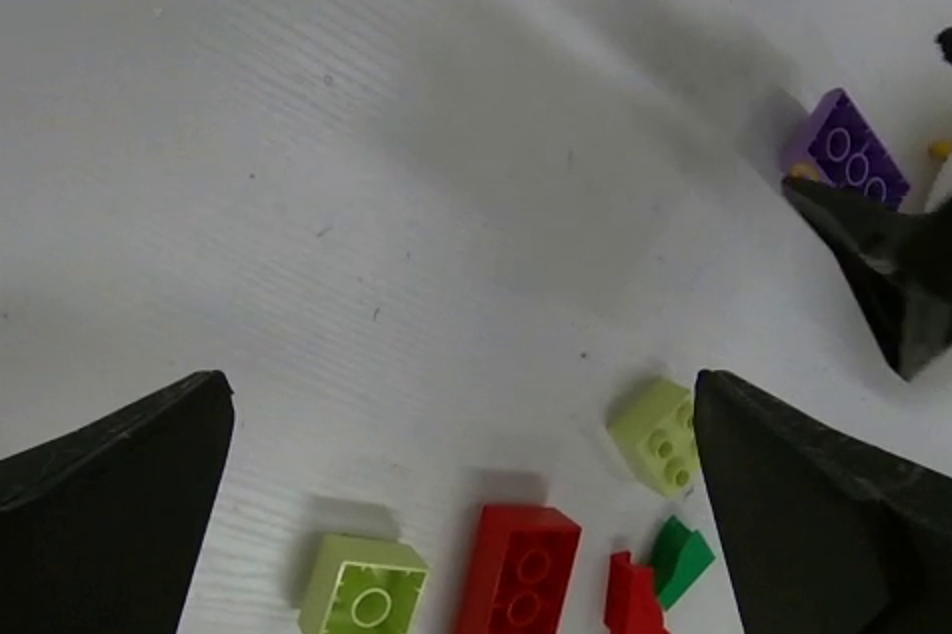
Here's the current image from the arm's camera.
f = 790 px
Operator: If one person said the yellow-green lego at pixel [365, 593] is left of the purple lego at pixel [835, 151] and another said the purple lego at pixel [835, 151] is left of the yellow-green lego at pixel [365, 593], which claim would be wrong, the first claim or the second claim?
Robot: The second claim.
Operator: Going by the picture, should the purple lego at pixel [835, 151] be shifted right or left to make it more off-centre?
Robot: Right.
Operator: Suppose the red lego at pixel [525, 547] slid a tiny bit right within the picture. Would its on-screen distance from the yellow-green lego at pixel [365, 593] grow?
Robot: Yes.
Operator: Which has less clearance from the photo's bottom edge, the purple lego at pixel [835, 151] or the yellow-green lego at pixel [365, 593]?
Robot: The yellow-green lego.
